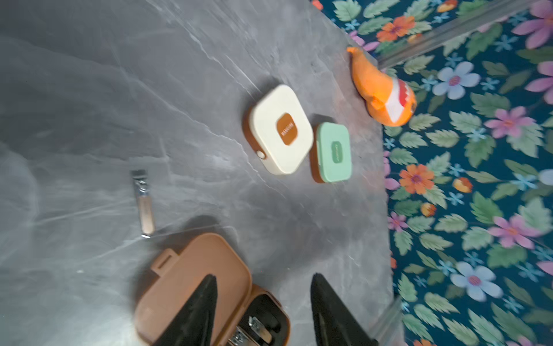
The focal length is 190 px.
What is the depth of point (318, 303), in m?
0.08
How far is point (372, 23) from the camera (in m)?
0.49
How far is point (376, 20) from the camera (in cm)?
48.3
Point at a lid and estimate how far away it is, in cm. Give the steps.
Position in the image: (333, 135)
Edges: (331, 123), (336, 181)
Apparent size = √((336 − 331)² + (181 − 123)²) = 58 px
Real size ≈ 10.5 cm
Distance from the camera = focal length × real size / apparent size = 190 × 10.5 / 58 = 34.4 cm
